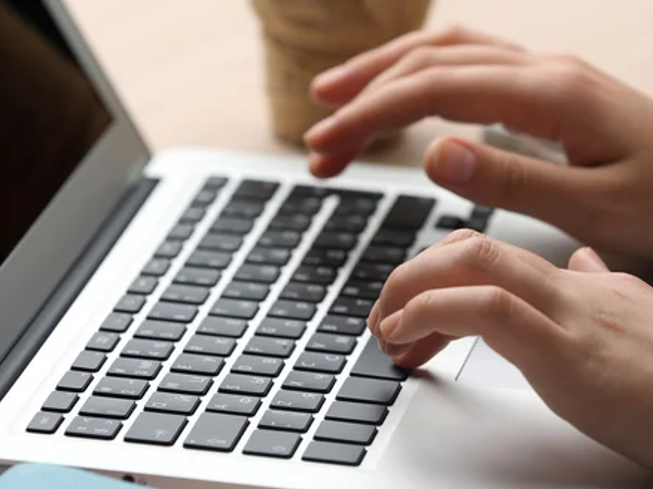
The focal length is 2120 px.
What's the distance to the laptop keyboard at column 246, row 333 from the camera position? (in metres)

0.743

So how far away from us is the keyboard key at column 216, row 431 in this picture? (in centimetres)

68.7

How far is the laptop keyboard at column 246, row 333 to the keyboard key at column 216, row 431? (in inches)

2.5

